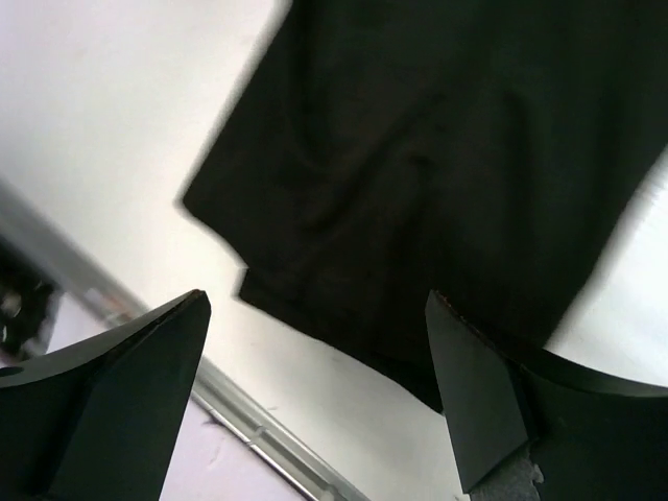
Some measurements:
> what is distance of the point at column 197, row 302 to the camera
[metres]
approximately 0.138 m
> Estimate depth: the metal rail at column 262, row 432. [metres]
approximately 0.283 m
> The metal rail at column 262, row 432 is how far from the point at column 499, row 432, in metres?
approximately 0.231 m
> For the point at column 217, row 403 and the point at column 401, row 387, which is farther from the camera?
the point at column 217, row 403
> Which of the point at column 499, row 432 and the point at column 45, row 91 is at the greater distance from the camera?
the point at column 45, row 91
> From where the camera is, is the point at column 235, row 378 the more distant one compared to the point at column 42, row 244?
no
